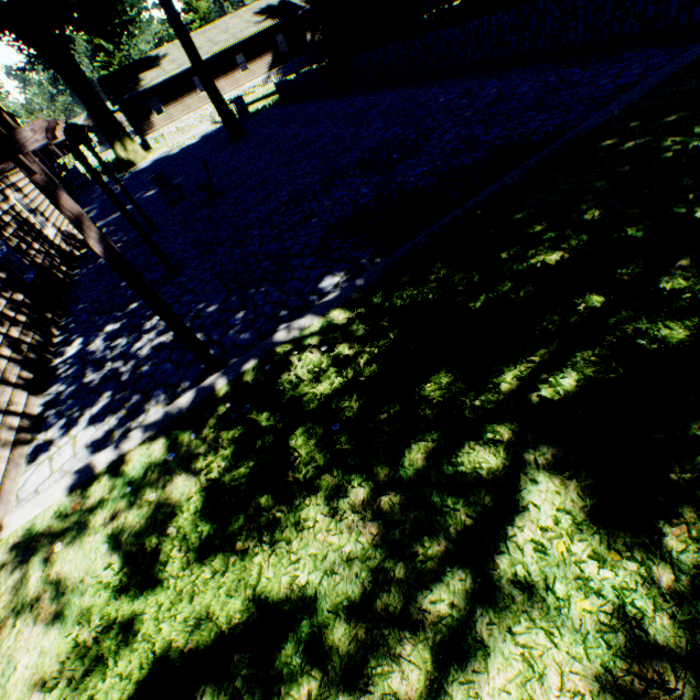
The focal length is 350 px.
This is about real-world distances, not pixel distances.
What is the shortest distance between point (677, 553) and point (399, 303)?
344cm

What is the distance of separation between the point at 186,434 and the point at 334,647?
2997mm

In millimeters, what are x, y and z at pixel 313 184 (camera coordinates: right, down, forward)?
(-990, -4515, 9620)

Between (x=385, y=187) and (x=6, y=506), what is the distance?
27.1 ft

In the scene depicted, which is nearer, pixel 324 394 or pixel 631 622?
pixel 631 622

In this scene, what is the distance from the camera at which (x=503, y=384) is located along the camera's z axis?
3.37m

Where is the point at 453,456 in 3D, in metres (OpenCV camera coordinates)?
(0.90, 0.92, 3.05)

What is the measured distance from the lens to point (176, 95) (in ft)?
116

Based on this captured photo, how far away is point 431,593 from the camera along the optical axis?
2445mm

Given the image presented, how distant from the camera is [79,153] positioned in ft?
22.3

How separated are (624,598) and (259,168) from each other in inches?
584

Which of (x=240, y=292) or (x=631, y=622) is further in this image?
(x=240, y=292)

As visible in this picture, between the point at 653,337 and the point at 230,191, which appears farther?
the point at 230,191

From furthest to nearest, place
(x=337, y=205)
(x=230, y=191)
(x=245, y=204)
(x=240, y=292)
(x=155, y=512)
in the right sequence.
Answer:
(x=230, y=191) > (x=245, y=204) > (x=337, y=205) > (x=240, y=292) > (x=155, y=512)

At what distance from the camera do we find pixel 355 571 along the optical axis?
2.71 metres

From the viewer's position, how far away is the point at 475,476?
9.43ft

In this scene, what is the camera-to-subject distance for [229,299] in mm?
6631

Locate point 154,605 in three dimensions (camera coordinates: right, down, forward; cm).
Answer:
(-169, 221, 304)

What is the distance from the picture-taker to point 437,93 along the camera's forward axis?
1171 centimetres

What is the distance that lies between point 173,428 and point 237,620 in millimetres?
2595

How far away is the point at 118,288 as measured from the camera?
938 cm

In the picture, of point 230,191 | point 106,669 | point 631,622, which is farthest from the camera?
point 230,191

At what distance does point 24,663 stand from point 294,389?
3393 millimetres
